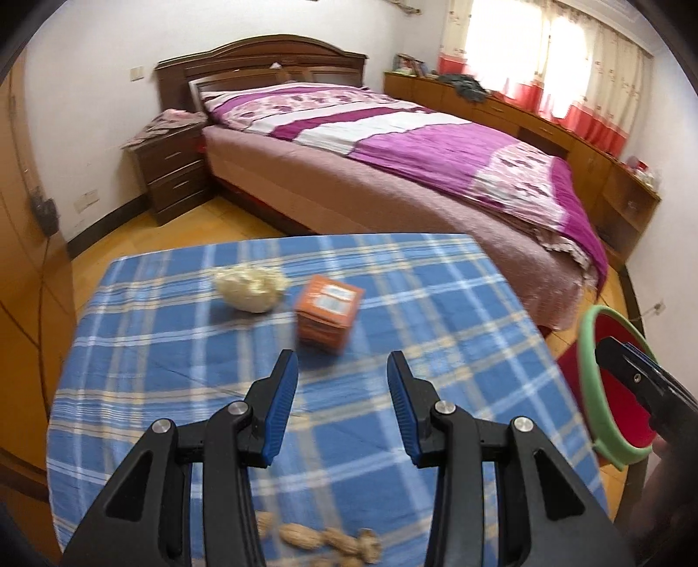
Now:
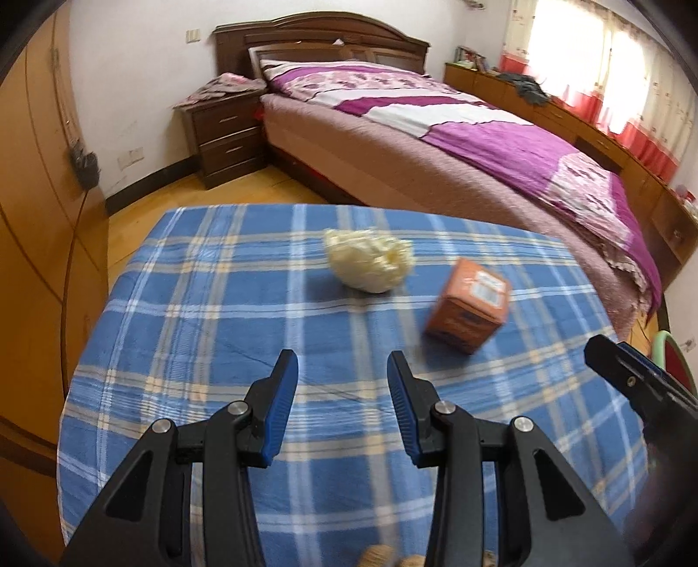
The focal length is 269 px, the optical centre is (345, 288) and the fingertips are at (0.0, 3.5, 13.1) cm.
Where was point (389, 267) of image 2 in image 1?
[260, 291]
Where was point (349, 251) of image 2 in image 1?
[226, 283]
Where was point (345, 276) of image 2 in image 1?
[232, 302]
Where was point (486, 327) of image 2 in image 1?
[335, 332]
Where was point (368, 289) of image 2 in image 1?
[252, 310]
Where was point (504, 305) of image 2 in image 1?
[351, 311]
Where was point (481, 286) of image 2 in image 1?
[328, 298]
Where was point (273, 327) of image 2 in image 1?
[185, 346]
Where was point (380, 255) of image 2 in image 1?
[250, 283]
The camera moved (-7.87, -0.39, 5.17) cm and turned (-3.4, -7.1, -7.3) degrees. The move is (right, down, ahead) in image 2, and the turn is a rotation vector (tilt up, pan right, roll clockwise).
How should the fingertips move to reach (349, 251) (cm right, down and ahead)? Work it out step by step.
Match in image 1: (226, 283)
Lens distortion: too large to triangulate
Estimated depth: about 18.5 cm
Right of the camera = (x - centre x) * depth / focal length = (349 - 345) * 18.5 / 269 = 0.3 cm
Down from the camera = (y - centre y) * depth / focal length = (251 - 288) * 18.5 / 269 = -2.5 cm
From the fingertips = (right, down, depth) - fingertips = (0.3, -2.5, 18.5) - (0.0, 3.5, 13.1) = (0.3, -6.0, 5.4) cm
Between the fingers? no
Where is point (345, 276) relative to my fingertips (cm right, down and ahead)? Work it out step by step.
Match in image 1: (232, 302)
Lens distortion: too large to triangulate
Estimated depth: about 20.2 cm
Right of the camera = (x - centre x) * depth / focal length = (345 - 345) * 20.2 / 269 = 0.0 cm
Down from the camera = (y - centre y) * depth / focal length = (276 - 288) * 20.2 / 269 = -0.9 cm
From the fingertips = (right, down, depth) - fingertips = (0.0, -0.9, 20.2) - (0.0, 3.5, 13.1) = (0.0, -4.4, 7.1) cm
Between the fingers? no
